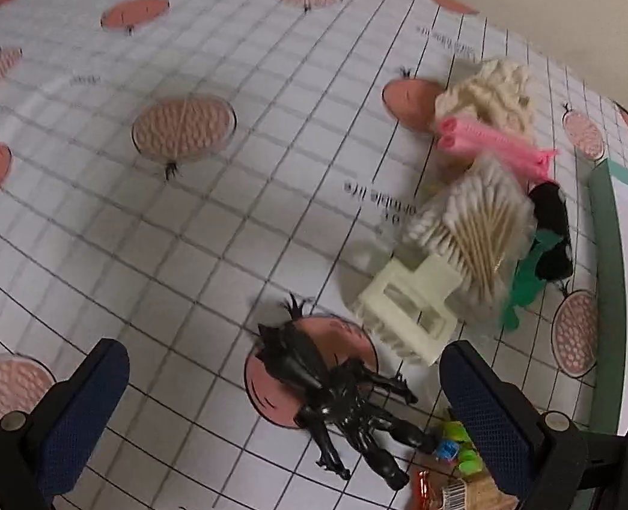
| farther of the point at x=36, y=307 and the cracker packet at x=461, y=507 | point at x=36, y=307 |
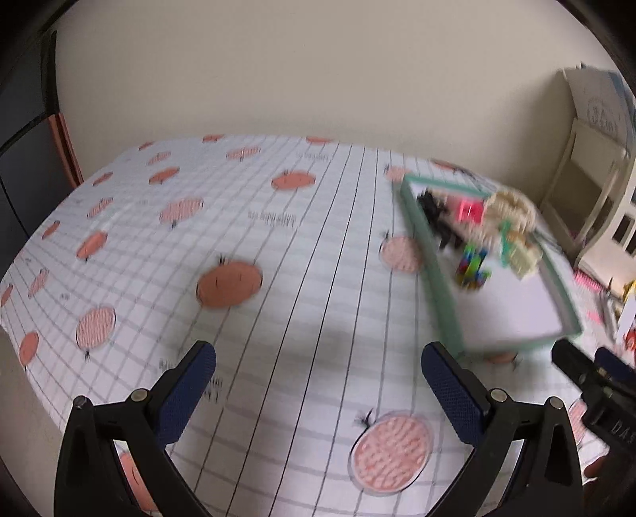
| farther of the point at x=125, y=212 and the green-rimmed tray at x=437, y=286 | point at x=125, y=212 |
